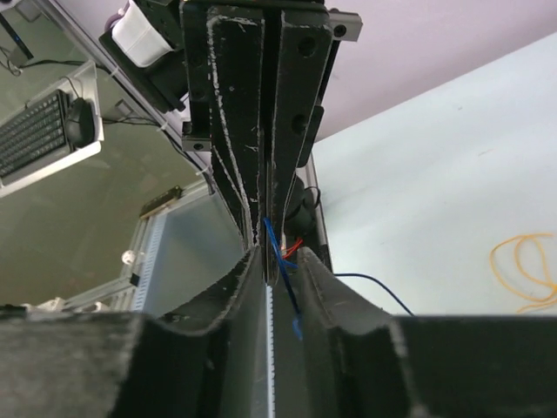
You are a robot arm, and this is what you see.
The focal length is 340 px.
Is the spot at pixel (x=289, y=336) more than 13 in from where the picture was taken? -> Yes.
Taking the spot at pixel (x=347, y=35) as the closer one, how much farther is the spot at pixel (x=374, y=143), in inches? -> From the camera, the spot at pixel (x=374, y=143) is more distant than the spot at pixel (x=347, y=35) by 24 in.
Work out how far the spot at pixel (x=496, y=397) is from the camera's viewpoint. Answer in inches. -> Measured from the camera, the spot at pixel (x=496, y=397) is 1 in away.
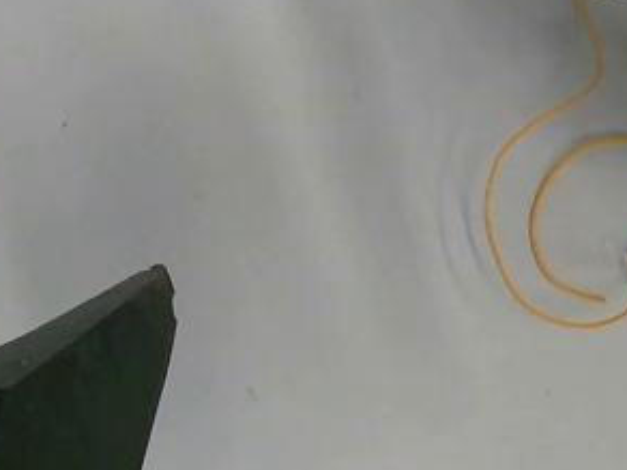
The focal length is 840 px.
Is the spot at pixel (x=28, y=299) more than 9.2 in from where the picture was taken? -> Yes.
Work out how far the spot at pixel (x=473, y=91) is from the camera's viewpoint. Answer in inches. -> Measured from the camera, the spot at pixel (x=473, y=91) is 13 in away.
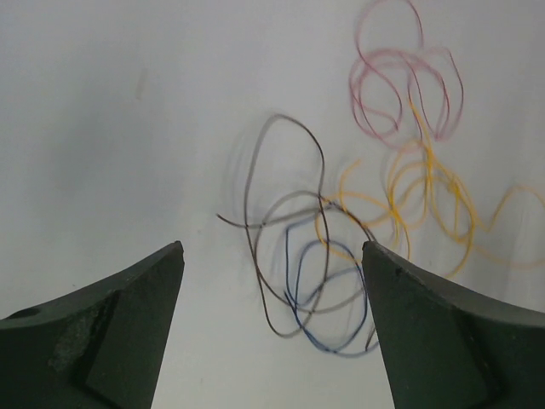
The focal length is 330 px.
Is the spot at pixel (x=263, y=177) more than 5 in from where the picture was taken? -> Yes.
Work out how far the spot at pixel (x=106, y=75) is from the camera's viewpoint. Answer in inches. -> Measured from the camera, the spot at pixel (x=106, y=75) is 10 in away.
